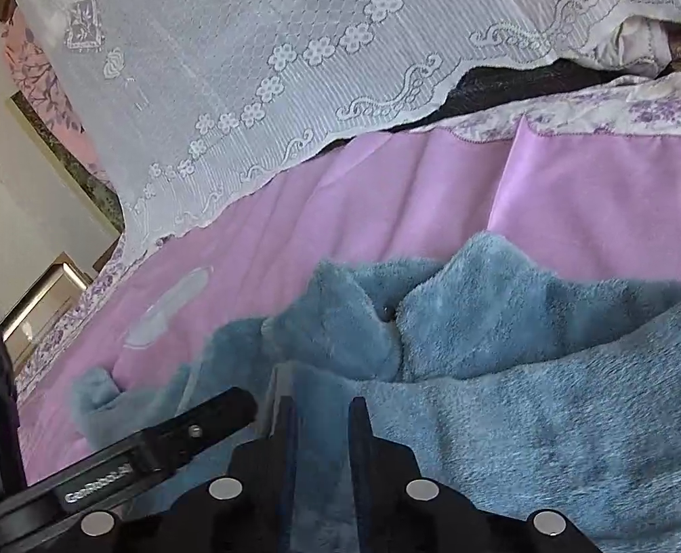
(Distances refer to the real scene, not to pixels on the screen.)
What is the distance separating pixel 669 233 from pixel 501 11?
337 millimetres

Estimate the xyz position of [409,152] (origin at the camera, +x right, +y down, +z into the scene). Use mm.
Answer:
(77, -138, 446)

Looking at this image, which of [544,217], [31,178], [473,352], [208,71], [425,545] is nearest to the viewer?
[425,545]

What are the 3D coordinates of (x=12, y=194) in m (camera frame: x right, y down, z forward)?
(-1.293, -0.353, 1.260)

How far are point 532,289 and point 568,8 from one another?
1.154 feet

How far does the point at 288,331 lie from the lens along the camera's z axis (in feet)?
0.93

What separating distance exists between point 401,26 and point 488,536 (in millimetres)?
542

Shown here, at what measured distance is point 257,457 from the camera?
0.291 feet

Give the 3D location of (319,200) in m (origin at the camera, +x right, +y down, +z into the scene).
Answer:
(-0.023, -0.083, 0.456)

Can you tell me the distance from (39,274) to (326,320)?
5.316ft

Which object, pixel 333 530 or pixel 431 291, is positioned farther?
pixel 431 291

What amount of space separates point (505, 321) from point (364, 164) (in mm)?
315

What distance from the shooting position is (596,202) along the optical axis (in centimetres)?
25.3

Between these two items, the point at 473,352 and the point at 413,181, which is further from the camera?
the point at 413,181

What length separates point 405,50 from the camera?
1.575 ft

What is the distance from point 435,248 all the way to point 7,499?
0.32 meters

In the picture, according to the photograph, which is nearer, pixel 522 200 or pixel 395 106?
pixel 522 200

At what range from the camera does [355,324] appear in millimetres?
264

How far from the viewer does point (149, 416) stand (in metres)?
0.29

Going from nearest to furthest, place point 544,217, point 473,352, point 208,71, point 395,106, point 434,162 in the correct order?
point 473,352 → point 544,217 → point 434,162 → point 395,106 → point 208,71

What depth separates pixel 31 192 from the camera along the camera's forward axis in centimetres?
131.8

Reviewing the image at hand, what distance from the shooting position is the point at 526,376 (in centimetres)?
16.5

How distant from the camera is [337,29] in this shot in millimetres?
495
